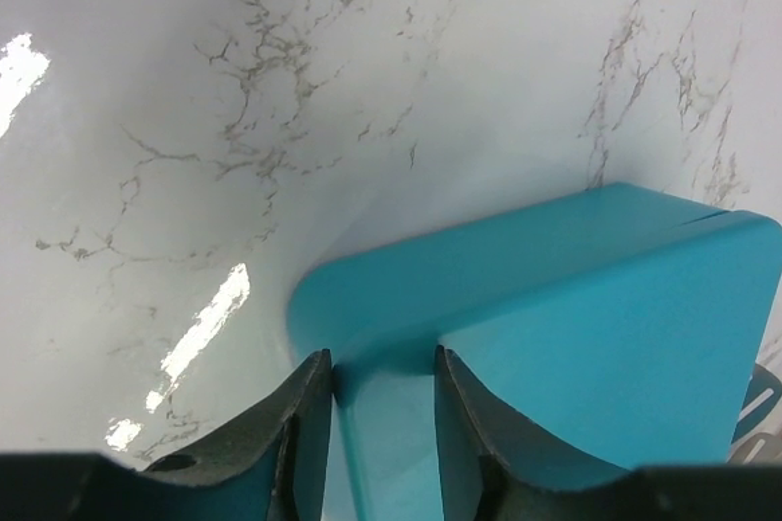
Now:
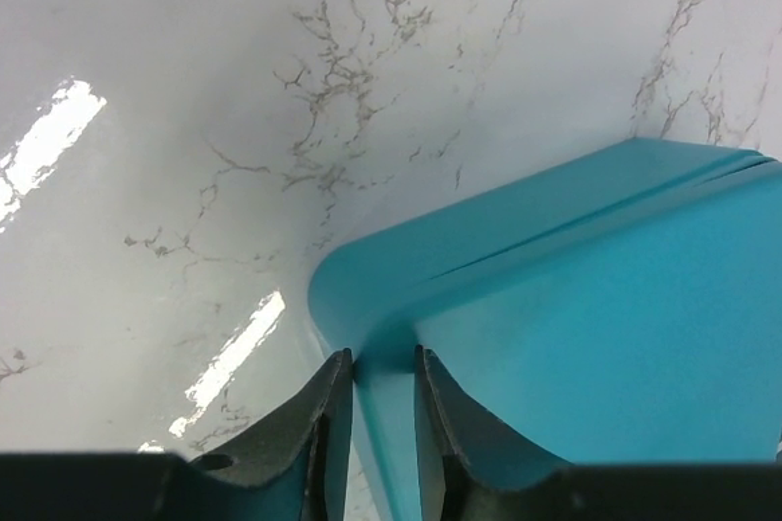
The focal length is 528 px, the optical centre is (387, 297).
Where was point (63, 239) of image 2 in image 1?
out of view
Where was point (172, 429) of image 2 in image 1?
[112, 440]
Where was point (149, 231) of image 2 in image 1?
[64, 233]
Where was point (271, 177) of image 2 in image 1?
[202, 166]
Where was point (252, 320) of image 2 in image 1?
[194, 321]
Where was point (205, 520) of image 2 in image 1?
on the gripper
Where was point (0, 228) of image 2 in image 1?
out of view
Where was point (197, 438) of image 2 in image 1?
[143, 448]
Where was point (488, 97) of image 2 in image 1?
[443, 66]
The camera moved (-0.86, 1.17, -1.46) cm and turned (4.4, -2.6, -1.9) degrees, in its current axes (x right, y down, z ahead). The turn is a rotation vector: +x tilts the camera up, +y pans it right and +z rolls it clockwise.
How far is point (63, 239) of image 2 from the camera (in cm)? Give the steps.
Same point in image 1: out of view, so can't triangulate
Estimated depth ≈ 16.3 cm
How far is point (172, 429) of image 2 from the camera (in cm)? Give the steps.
Same point in image 1: (112, 440)
Lens distortion: small
Without the rotation = (112, 440) rotated by (-4.4, 2.6, 1.9) degrees = (131, 472)
Parallax in y = 472 − 429 = 43 px
Pixels from centre = 472 − 297 = 175 px
Depth = (focal length × move down − pixels from centre × move ahead) / parallax = (528 × 1.17 − 175 × (-1.46)) / 43 = (617.76 − (-255.5)) / 43 = 873.26 / 43 = 20.3 cm
